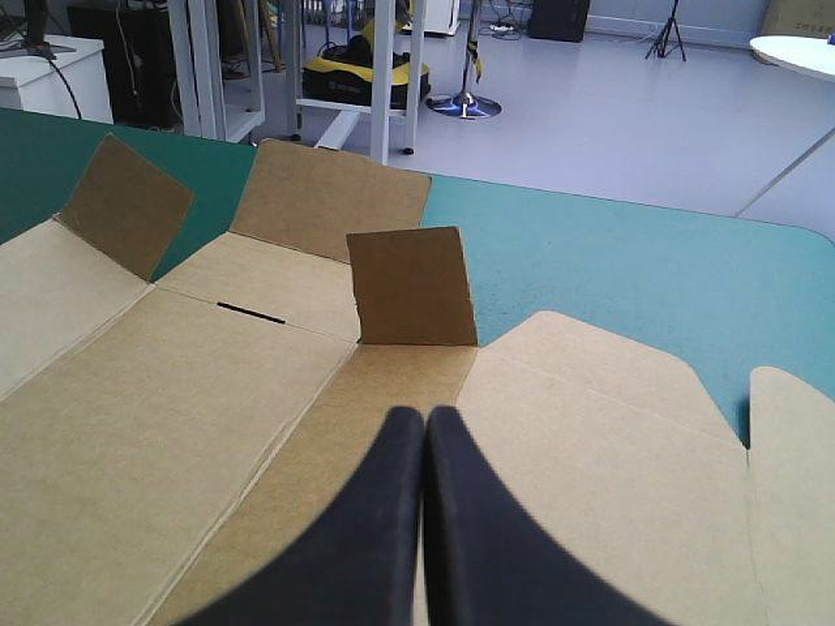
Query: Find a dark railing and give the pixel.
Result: Not in the image.
